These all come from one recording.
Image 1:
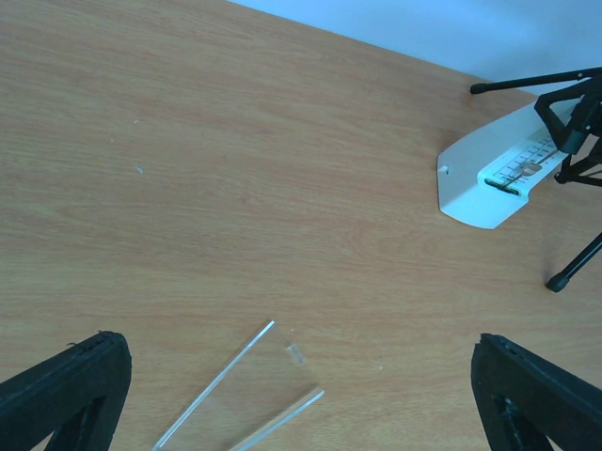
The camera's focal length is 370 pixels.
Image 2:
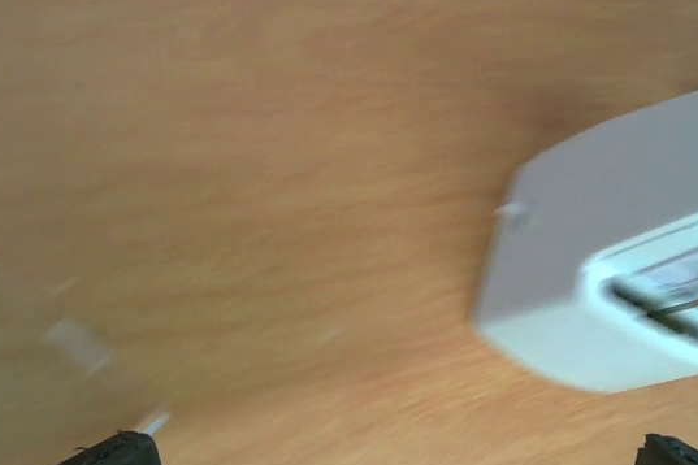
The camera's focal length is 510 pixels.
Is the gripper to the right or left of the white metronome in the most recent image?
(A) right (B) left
(B) left
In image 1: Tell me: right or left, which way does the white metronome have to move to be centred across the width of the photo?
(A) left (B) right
(A) left
